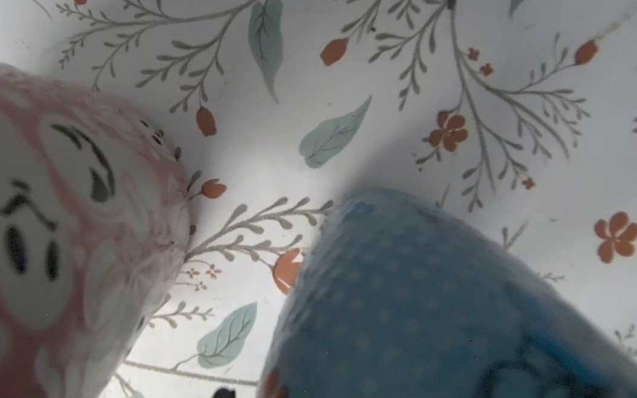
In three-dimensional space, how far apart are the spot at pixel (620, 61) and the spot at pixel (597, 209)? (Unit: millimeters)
49 mm
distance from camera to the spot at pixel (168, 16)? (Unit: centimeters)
13.7 cm
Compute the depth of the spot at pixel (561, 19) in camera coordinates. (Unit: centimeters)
15.4 cm
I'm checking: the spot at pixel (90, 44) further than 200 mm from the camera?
no
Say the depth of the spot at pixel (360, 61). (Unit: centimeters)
14.7 cm
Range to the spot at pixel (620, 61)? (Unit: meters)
0.158 m
